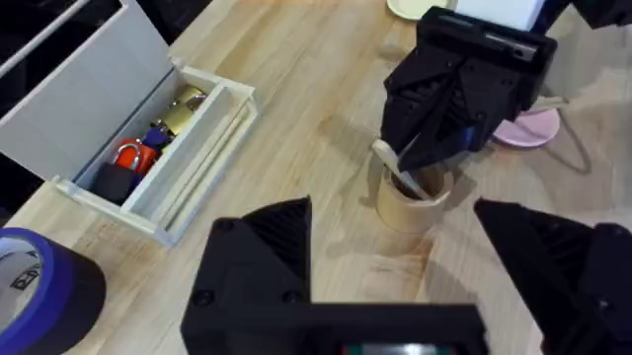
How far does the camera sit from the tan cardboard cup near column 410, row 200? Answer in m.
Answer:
About 0.293 m.
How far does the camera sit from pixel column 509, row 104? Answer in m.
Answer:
About 0.265 m.
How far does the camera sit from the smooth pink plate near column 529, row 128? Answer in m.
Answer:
About 0.379 m.
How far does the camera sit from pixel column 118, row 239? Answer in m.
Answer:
About 0.358 m.
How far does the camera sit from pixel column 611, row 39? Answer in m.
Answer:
About 0.439 m.
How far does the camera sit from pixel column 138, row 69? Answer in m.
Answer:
About 0.372 m.
